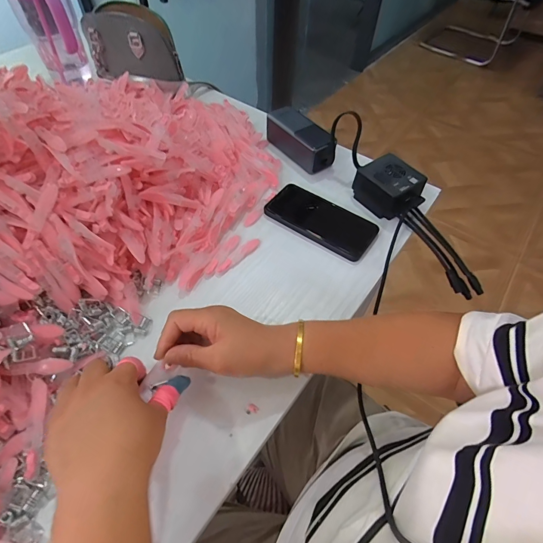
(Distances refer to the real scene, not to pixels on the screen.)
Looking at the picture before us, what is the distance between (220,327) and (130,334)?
13.9cm

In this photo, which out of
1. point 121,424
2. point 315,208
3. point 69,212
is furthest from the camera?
point 315,208

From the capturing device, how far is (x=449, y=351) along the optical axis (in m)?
0.333

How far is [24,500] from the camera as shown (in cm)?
29.3

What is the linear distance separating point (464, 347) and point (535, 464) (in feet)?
0.433

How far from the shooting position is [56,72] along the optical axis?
2.243 feet

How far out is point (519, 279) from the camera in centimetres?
149.0

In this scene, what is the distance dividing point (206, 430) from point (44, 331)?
196 millimetres

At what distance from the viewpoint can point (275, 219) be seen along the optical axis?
1.613 ft

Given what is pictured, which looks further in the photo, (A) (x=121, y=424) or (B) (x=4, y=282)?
(B) (x=4, y=282)

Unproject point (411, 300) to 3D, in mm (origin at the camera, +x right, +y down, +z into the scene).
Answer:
(542, 112, 1292)

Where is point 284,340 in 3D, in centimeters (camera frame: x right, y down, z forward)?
(1.2, 6.5, 31.6)

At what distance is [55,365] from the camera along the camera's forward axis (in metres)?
0.340

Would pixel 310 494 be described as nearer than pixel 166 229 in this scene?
Yes

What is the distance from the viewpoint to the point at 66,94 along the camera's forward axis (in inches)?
17.21

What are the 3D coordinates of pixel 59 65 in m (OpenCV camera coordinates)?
(-0.427, -0.415, 0.672)

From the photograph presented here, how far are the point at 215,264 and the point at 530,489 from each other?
1.172ft

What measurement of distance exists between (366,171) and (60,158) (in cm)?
39.8

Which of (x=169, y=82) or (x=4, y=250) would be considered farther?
(x=169, y=82)

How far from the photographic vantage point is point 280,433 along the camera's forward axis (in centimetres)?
48.9

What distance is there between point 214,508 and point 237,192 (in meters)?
0.405

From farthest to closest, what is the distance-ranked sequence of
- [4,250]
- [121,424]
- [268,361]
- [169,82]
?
1. [169,82]
2. [4,250]
3. [268,361]
4. [121,424]

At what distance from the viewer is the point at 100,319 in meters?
0.389
